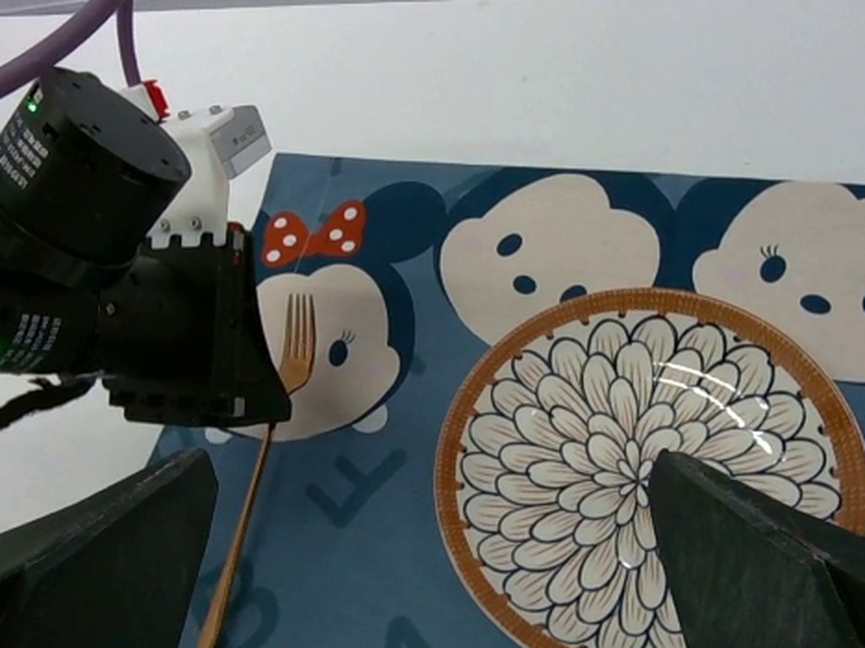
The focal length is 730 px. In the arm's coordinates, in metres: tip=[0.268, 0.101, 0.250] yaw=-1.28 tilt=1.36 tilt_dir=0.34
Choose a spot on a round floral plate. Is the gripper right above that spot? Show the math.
Round floral plate: pixel (615, 378)
Spot straight below the gripper: (549, 629)
Offset right in the image ≈ 0.046 m
Offset up in the image ≈ 0.135 m
Image right, in the arm's axes = (cos(yaw), sin(yaw)) = (cos(-1.28), sin(-1.28)) = (0.287, -0.958)
Image up, in the arm's axes = (-sin(yaw), cos(yaw)) = (0.958, 0.287)
Move = offset right × image right + offset up × image up = 0.046 × (0.287, -0.958) + 0.135 × (0.958, 0.287) = (0.143, -0.005) m
Goal = tip + move = (0.268, 0.101) + (0.143, -0.005) = (0.411, 0.096) m
Distance to move = √(0.143² + (-0.005)²) = 0.143 m
Lined up (within 0.02 m)? 0.143 ≥ 0.02, so no
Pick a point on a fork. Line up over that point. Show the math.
Fork: pixel (295, 369)
Spot straight below the gripper: (549, 629)
Offset right in the image ≈ -0.153 m
Offset up in the image ≈ 0.169 m
Image right, in the arm's axes = (cos(yaw), sin(yaw)) = (cos(-1.28), sin(-1.28)) = (0.287, -0.958)
Image up, in the arm's axes = (-sin(yaw), cos(yaw)) = (0.958, 0.287)
Move = offset right × image right + offset up × image up = -0.153 × (0.287, -0.958) + 0.169 × (0.958, 0.287) = (0.118, 0.195) m
Goal = tip + move = (0.268, 0.101) + (0.118, 0.195) = (0.386, 0.296) m
Distance to move = √(0.118² + 0.195²) = 0.228 m
Lined up before the move (within 0.02 m)? 0.228 ≥ 0.02, so no
